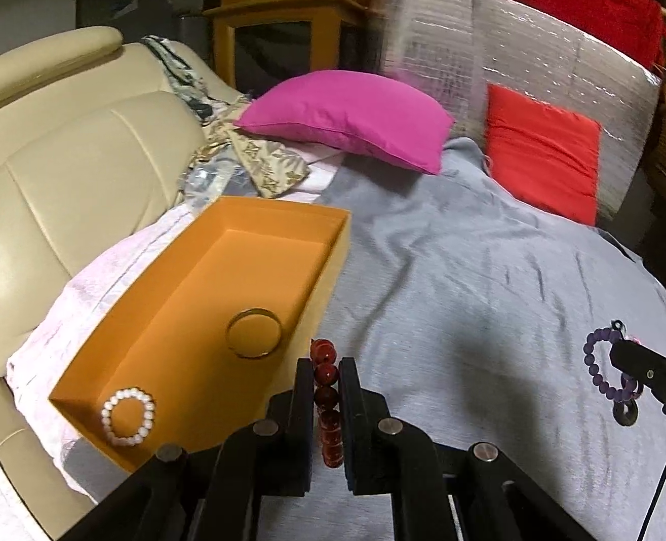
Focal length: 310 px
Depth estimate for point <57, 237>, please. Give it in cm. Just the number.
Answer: 33.1
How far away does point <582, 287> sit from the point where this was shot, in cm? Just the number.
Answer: 41.2
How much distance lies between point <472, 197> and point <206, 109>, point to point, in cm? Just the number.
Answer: 64.0
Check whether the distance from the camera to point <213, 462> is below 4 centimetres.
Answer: no
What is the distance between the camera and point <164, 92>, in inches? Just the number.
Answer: 22.7
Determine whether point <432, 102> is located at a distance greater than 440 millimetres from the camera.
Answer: yes
